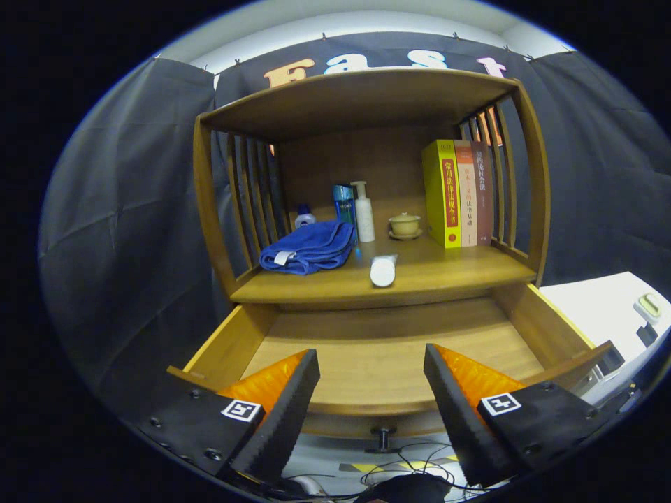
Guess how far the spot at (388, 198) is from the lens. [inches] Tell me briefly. The spot at (388, 198) has a depth from the camera of 25.8 inches.
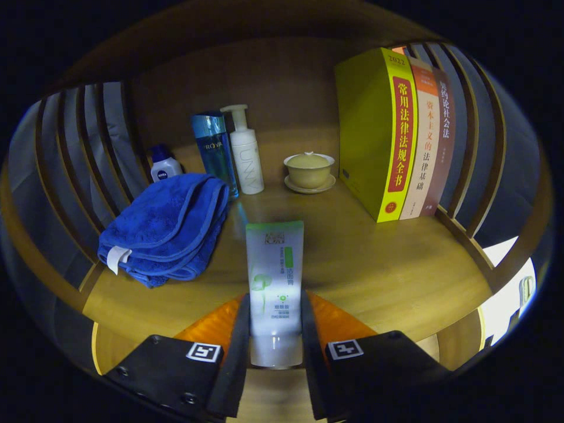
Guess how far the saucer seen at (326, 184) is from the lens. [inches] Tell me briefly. The saucer seen at (326, 184) has a depth from the camera of 13.4 inches.
